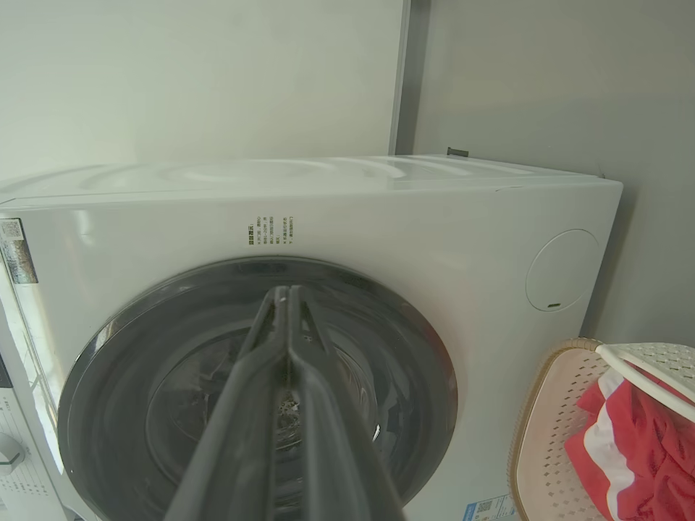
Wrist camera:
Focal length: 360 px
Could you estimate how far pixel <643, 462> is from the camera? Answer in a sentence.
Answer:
The range from the camera to pixel <643, 462> is 38.0 centimetres.
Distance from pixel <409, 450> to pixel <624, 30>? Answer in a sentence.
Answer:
A string stretched from pixel <624, 30> to pixel <409, 450> would measure 61.0 centimetres.
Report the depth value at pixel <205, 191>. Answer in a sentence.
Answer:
Pixel <205, 191> sits 35.4 centimetres from the camera.
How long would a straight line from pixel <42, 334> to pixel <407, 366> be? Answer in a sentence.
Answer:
The distance from pixel <42, 334> to pixel <407, 366> is 42.4 centimetres.
